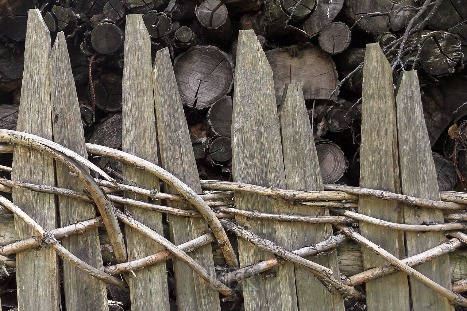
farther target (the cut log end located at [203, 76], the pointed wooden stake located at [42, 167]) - The cut log end
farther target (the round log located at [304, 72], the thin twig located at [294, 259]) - The round log
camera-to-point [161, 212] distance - 88.7 cm
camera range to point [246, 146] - 92.2 cm
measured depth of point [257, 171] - 91.5 cm
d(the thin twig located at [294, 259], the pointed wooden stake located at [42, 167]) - 58.5 cm
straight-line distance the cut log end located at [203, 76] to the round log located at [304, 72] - 31.3 cm
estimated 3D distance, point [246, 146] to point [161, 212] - 24.0 cm
